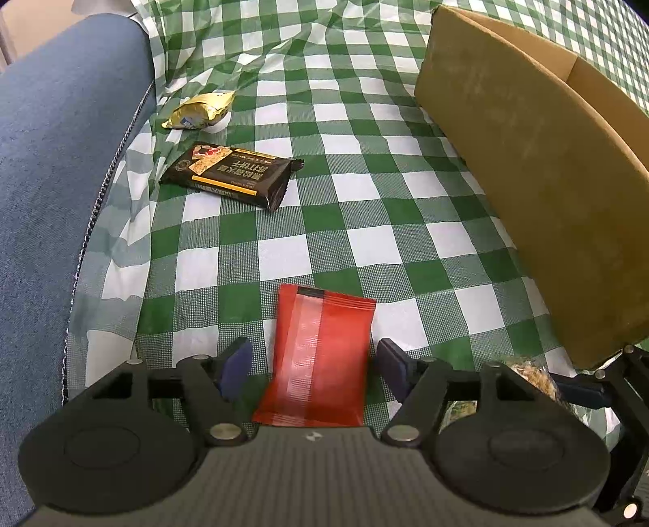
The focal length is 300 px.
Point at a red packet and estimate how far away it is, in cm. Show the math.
Position in the image: (321, 357)
Edge pixels: (274, 354), (367, 369)
Apparent size = √((367 − 274)² + (369 − 354)²) = 94 px
Actual size ≈ 4.7 cm
Distance = focal length × actual size ÷ apparent size = 300 × 4.7 ÷ 94 = 15.0 cm
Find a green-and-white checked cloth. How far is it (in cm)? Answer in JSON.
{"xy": [365, 195], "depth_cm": 22.5}
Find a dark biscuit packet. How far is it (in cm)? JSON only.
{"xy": [231, 174], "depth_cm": 21.3}
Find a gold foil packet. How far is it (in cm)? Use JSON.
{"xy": [201, 112], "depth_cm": 22.8}
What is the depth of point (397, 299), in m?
0.181
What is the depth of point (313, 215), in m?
0.213
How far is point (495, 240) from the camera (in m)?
0.205
